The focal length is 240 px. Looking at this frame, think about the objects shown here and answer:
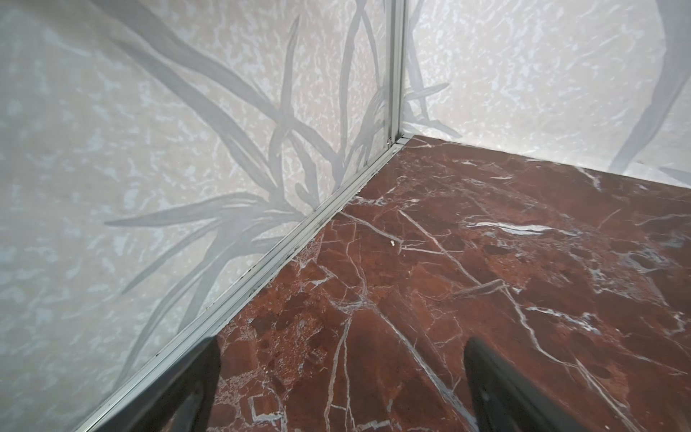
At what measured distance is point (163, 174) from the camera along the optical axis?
248 millimetres

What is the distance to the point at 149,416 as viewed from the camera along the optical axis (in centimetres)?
6.0

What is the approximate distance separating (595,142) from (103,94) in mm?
636

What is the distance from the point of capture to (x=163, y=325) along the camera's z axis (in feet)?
0.950

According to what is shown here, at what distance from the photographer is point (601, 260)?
27.0 centimetres

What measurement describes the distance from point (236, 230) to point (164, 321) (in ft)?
0.418

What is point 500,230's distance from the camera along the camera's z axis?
1.028 ft

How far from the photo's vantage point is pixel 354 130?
483mm

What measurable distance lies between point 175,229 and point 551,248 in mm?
435

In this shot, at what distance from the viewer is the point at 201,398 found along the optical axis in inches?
3.24

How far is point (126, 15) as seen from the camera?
19.3cm

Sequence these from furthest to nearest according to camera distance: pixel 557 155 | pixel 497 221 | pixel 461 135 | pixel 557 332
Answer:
pixel 461 135, pixel 557 155, pixel 497 221, pixel 557 332

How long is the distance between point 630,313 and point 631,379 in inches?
2.56

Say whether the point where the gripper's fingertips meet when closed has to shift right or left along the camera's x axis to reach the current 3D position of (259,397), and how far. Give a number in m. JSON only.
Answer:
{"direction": "left", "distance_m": 0.072}

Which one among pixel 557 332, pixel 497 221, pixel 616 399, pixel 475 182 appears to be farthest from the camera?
pixel 475 182

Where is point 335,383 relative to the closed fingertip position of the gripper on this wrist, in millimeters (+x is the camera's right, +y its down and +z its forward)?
(-7, 86, 116)

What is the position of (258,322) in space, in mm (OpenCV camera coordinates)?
(-90, 106, 256)

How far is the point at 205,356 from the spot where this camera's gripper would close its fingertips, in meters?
0.049

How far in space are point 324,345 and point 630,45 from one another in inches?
20.86

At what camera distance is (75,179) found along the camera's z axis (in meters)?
0.199

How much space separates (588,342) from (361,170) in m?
0.427

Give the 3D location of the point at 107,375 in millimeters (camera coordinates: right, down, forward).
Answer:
(-252, 160, 258)

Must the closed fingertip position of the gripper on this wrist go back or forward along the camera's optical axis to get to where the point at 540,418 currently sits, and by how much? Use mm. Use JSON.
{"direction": "back", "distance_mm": 33}

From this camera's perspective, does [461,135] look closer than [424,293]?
No

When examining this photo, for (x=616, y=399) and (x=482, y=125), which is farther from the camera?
(x=482, y=125)

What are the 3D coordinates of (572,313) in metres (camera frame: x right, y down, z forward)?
(0.218, 0.088, 0.232)

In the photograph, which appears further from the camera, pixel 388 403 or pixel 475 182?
pixel 475 182
